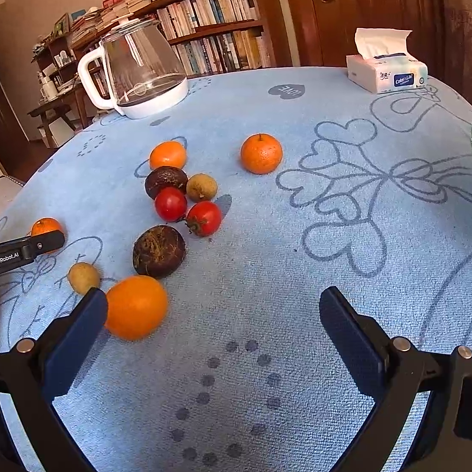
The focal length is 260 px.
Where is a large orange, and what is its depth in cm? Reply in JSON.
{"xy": [137, 301], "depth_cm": 14.4}
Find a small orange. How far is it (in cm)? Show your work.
Position in the image: (259, 152)
Edge pixels: (240, 154), (282, 154)
Size in the image = 282 - 240 = 42 px
Real size ≈ 3.9 cm
Distance = focal length * real size / size in the image = 260 * 3.9 / 42 = 24.1 cm
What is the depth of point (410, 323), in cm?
10.9
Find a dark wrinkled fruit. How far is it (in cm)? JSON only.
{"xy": [158, 253], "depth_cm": 17.8}
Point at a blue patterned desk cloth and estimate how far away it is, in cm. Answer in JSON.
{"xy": [240, 393], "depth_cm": 11.4}
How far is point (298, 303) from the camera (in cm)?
14.4
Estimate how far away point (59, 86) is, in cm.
203.6
